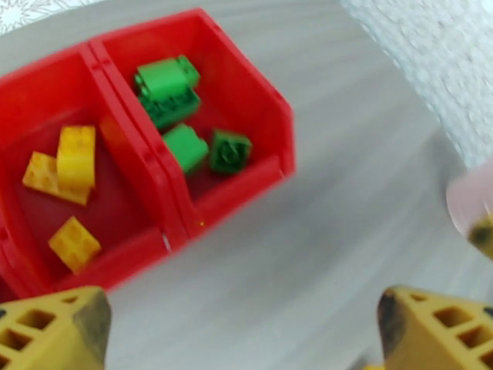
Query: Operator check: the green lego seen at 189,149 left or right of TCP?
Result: The green lego seen at 189,149? left.
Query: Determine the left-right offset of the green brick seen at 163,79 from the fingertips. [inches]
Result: Best guess: 2.7 in left.
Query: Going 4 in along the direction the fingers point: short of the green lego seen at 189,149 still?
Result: yes
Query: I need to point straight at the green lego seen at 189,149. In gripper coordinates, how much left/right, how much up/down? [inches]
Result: Go 1.6 in left and 1.3 in down.
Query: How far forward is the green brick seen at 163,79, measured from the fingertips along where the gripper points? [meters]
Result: 0.227 m along the approach axis.
